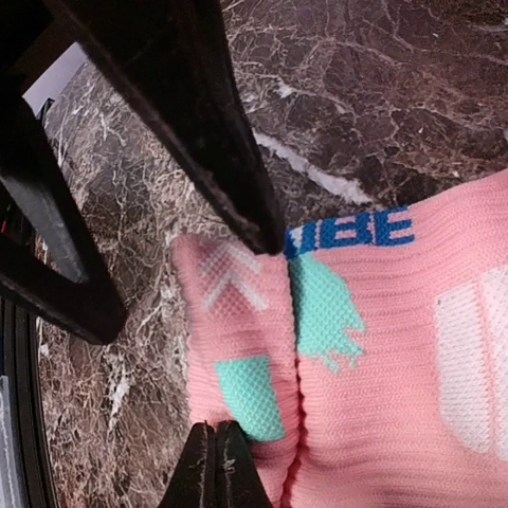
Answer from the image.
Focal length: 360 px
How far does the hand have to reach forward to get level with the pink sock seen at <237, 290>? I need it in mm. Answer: 16 mm
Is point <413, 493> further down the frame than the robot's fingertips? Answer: yes
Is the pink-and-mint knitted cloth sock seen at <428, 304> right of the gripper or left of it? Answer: right
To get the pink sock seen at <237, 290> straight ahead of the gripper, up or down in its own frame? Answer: up
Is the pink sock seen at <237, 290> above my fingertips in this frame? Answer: yes
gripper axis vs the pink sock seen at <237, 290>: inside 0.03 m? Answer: no
